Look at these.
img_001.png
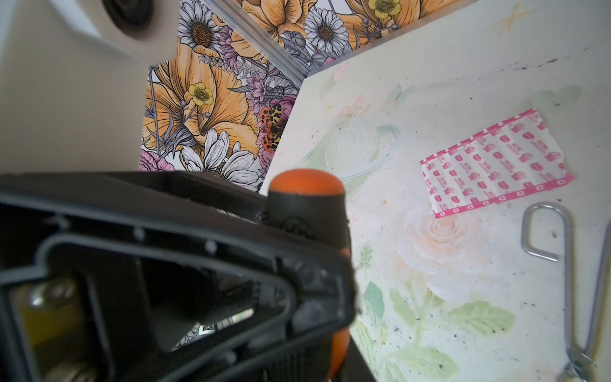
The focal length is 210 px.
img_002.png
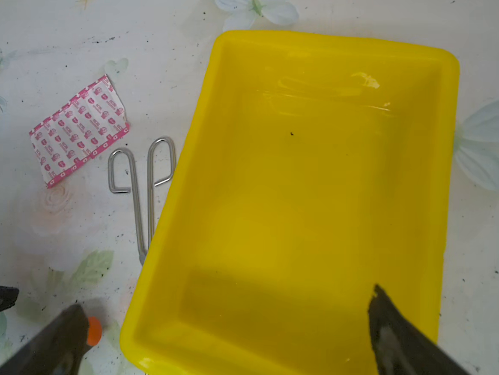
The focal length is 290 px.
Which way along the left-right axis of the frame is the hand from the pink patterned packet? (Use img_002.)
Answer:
right
